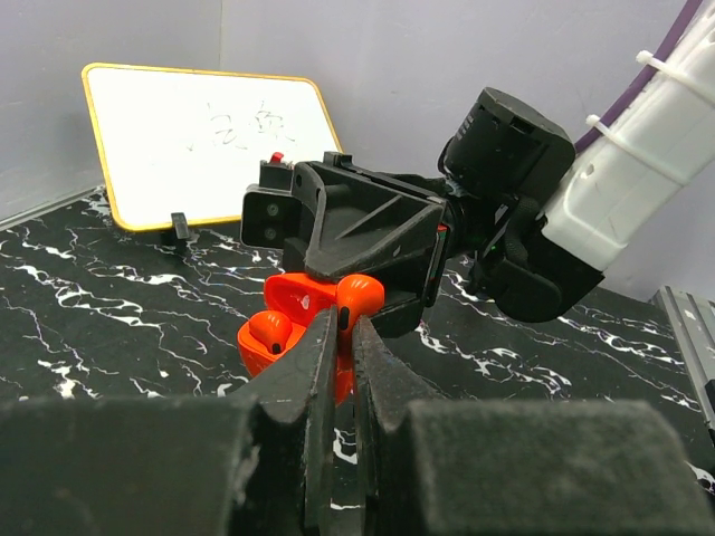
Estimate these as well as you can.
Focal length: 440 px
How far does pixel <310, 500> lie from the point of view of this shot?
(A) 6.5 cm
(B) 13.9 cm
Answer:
A
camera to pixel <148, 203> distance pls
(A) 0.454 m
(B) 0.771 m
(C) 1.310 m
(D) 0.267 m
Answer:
A
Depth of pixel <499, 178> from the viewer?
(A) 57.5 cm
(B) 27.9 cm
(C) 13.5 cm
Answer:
B
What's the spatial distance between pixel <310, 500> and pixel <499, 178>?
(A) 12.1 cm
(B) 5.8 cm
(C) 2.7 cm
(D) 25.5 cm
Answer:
D
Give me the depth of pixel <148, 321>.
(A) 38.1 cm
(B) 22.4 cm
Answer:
A
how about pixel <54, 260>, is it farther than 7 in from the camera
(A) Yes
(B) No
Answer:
A
